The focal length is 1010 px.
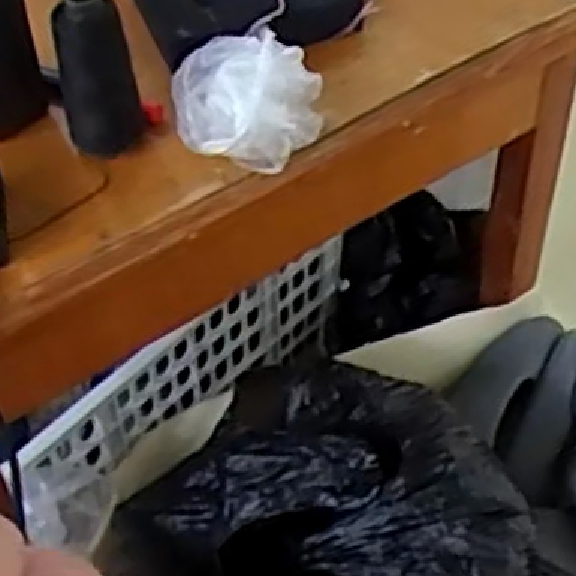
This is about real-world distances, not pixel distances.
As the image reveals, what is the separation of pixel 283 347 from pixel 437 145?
469 mm

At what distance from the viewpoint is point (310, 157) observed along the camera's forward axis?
0.670m

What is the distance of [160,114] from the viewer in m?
0.696

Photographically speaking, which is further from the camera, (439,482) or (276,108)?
(439,482)

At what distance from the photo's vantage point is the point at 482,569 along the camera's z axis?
805 mm

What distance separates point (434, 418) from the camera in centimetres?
88.7

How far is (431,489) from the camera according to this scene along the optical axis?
2.788ft

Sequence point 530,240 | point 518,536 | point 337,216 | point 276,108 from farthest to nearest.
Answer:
point 530,240
point 518,536
point 337,216
point 276,108

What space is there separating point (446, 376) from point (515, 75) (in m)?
0.405

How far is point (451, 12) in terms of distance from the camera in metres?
0.757

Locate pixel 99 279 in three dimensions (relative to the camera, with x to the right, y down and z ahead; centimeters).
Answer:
(-11.7, -0.6, 63.1)

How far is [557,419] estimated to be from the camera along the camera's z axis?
1.027 m

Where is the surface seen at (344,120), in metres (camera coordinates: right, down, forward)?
(0.039, -0.116, 0.694)

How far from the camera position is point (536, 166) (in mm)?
898

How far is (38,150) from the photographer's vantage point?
683mm

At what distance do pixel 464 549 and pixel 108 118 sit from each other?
44.0 centimetres

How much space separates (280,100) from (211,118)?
0.151 feet

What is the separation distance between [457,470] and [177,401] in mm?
335

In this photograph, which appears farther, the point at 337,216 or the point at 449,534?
the point at 449,534

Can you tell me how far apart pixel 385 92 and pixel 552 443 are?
18.63 inches

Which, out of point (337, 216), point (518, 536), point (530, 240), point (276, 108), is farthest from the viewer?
point (530, 240)

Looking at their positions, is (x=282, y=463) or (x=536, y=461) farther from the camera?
(x=536, y=461)

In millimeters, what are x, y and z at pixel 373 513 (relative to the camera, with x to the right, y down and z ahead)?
(72, 191, 865)
